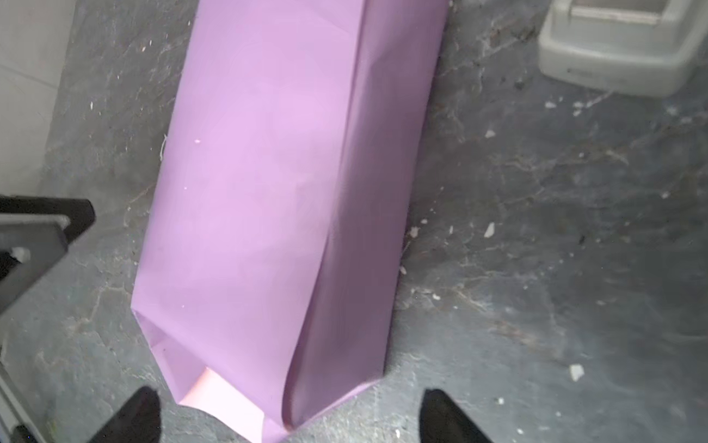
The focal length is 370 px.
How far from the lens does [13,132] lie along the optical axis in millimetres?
522

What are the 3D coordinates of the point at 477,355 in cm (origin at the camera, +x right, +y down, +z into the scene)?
(5.5, 5.8, 18.9)

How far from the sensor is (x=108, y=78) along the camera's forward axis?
1.364ft

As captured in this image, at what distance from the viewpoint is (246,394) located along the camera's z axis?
0.492ft

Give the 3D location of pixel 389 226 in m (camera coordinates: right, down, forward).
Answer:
(0.015, 0.002, 0.189)

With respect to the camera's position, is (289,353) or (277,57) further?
(277,57)

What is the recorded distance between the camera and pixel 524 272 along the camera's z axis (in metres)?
0.18

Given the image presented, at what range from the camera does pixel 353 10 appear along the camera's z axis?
0.15 meters

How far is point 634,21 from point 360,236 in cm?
11.8

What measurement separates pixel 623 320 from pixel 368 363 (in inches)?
4.12

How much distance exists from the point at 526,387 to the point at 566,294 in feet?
0.14

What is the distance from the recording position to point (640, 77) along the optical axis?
0.516 feet

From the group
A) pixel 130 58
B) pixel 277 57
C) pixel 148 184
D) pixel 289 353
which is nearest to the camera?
pixel 289 353

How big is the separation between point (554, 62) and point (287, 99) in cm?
11.8

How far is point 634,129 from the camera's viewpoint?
17.0cm

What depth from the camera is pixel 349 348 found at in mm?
171

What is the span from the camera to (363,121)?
15.4 cm

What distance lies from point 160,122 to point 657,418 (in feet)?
1.29

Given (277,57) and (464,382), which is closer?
(277,57)

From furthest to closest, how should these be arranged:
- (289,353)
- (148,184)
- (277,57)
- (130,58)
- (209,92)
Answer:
(130,58)
(148,184)
(209,92)
(277,57)
(289,353)

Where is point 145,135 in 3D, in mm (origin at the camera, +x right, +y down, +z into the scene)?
(-226, -87, 356)

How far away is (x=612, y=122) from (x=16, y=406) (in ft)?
2.21

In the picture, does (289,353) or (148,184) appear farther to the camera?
(148,184)
